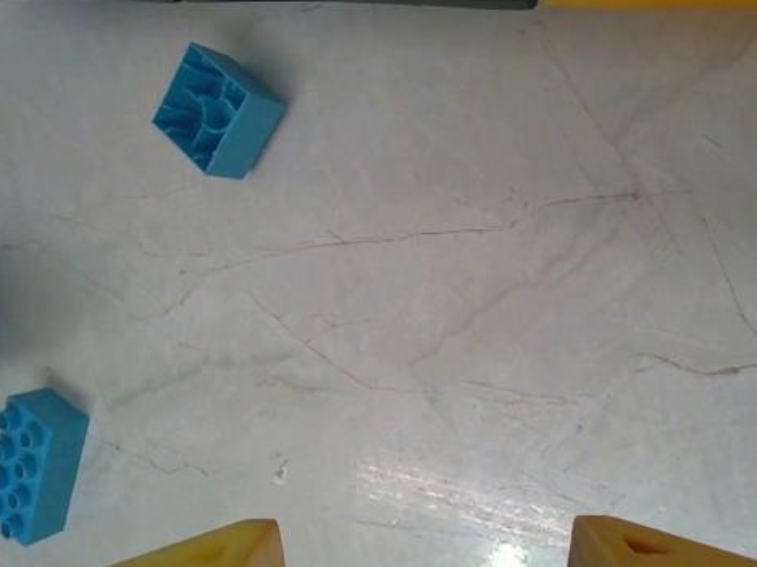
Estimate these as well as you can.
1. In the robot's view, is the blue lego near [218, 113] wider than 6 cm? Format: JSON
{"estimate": false}
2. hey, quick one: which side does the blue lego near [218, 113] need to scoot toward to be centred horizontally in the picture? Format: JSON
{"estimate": "right"}
